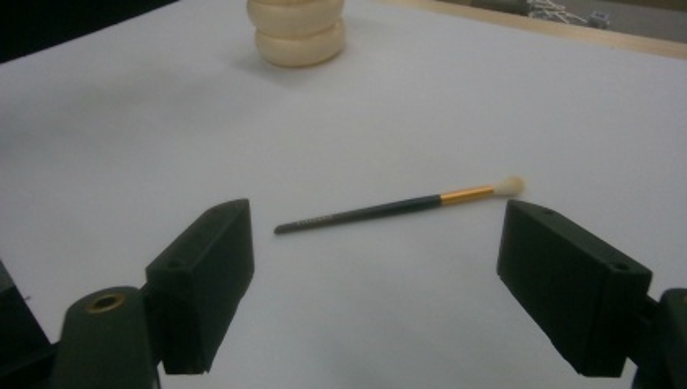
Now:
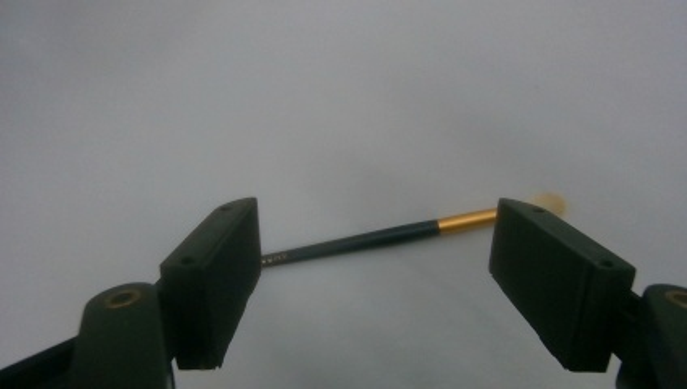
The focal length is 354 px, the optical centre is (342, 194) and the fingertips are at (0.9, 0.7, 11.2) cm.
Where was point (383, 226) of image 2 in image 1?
[387, 200]
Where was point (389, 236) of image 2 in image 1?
[395, 207]
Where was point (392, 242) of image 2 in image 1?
[399, 211]
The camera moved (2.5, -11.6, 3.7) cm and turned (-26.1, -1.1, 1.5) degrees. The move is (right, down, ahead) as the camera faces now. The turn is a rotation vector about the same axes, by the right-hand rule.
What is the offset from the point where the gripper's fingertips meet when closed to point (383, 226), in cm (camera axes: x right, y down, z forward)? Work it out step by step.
Same point in image 1: (387, 200)
Lens distortion: small
Without the rotation = (387, 200) rotated by (26.1, 1.1, -1.5) degrees = (397, 26)
Parallax in y = 26 − 226 = -200 px
Pixels from centre = 26 − 194 = -168 px
Depth = (focal length × move down − pixels from centre × move ahead) / parallax = (354 × (-11.6) − (-168) × 3.7) / (-200) = (-4106.4 − (-621.6)) / (-200) = -3484.8 / (-200) = 17.4 cm
Right of the camera = (x − centre x) × depth / focal length = (383 − 342) × 17.4 / 354 = 2.0 cm
Down from the camera = (y − centre y) × depth / focal length = (226 − 194) × 17.4 / 354 = 1.6 cm
From the fingertips = (right, down, depth) − fingertips = (2.0, 1.6, 17.4) − (0.9, 0.7, 11.2) = (1.1, 0.9, 6.2) cm
Is that point where the fingertips would close? no
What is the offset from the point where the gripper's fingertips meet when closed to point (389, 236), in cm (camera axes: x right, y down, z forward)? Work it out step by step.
Same point in image 1: (395, 207)
Lens distortion: small
Without the rotation = (395, 207) rotated by (26.1, 1.1, -1.5) degrees = (406, 34)
Parallax in y = 34 − 236 = -202 px
Pixels from centre = 34 − 194 = -160 px
Depth = (focal length × move down − pixels from centre × move ahead) / parallax = (354 × (-11.6) − (-160) × 3.7) / (-202) = (-4106.4 − (-592)) / (-202) = -3514.4 / (-202) = 17.4 cm
Right of the camera = (x − centre x) × depth / focal length = (389 − 342) × 17.4 / 354 = 2.3 cm
Down from the camera = (y − centre y) × depth / focal length = (236 − 194) × 17.4 / 354 = 2.1 cm
From the fingertips = (right, down, depth) − fingertips = (2.3, 2.1, 17.4) − (0.9, 0.7, 11.2) = (1.4, 1.4, 6.2) cm
Is that point where the fingertips would close? no
